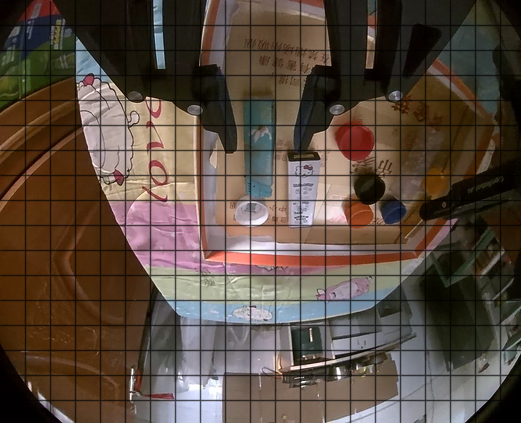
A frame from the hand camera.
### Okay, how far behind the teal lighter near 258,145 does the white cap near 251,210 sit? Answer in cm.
4.1 centimetres

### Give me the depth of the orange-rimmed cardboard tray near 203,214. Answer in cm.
16.7 centimetres

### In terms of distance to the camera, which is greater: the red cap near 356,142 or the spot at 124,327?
the spot at 124,327

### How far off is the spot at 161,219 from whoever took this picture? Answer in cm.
20.3 centimetres

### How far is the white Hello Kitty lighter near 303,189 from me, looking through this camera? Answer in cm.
16.4 centimetres

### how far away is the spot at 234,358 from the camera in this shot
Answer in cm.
140.2 centimetres

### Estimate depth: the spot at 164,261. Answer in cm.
25.7 centimetres

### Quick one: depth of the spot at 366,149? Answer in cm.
14.2 centimetres

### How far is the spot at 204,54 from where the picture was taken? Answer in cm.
8.8 centimetres

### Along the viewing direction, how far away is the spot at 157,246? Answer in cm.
23.4 centimetres

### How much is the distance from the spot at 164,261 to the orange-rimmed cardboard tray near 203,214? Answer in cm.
15.0 centimetres

